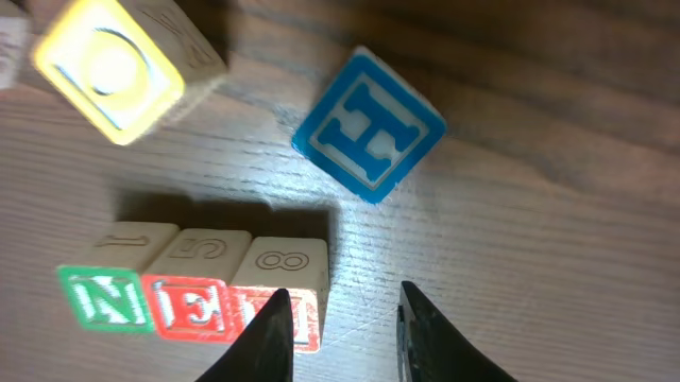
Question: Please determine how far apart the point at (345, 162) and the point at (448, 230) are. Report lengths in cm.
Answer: 6.2

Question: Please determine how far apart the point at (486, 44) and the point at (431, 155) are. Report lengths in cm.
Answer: 3.8

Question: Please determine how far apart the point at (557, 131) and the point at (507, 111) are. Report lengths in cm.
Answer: 1.8

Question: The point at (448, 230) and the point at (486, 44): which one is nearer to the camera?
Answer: point at (486, 44)

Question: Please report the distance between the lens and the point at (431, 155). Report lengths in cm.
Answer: 12.1

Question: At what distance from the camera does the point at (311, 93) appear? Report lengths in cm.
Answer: 11.5

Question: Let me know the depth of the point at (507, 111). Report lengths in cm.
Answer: 11.2

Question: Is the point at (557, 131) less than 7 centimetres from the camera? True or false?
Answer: False

